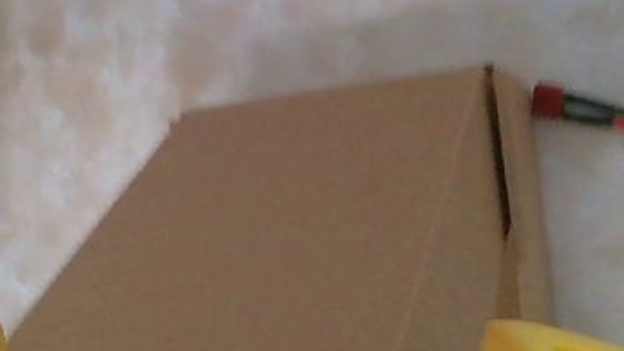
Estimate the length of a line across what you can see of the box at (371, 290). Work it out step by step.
Actual span: about 18.6 cm
Edges: (47, 290), (548, 290)
Span in pixels = 548 - 47 = 501 px
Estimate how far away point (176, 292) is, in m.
0.223
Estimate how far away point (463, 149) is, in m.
0.229
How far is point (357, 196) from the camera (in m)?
0.226
